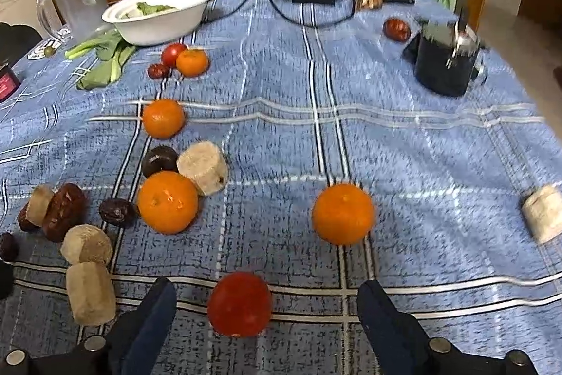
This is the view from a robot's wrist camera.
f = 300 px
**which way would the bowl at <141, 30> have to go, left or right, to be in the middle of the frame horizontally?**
Right.

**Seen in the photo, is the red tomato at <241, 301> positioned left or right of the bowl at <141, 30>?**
Right.

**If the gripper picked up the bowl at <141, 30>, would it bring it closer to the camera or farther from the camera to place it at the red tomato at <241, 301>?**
Closer.

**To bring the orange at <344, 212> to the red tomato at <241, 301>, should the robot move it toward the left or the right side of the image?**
Left.

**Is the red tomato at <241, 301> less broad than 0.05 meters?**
Yes.

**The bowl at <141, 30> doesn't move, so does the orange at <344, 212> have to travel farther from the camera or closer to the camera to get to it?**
Farther.

